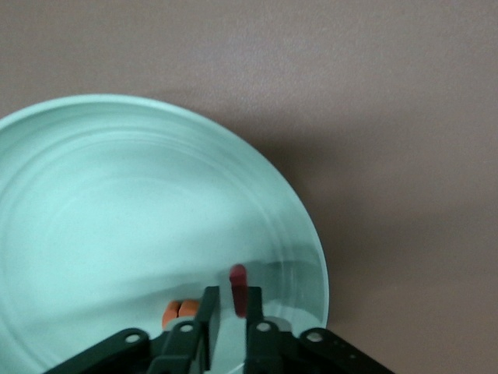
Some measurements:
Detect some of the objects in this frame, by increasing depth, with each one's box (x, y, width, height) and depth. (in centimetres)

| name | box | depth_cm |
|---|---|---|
| light green plate | [0, 95, 328, 279] | 15.3 |
| orange object | [178, 300, 22, 17] | 16.0 |
| orange object | [162, 301, 19, 29] | 16.2 |

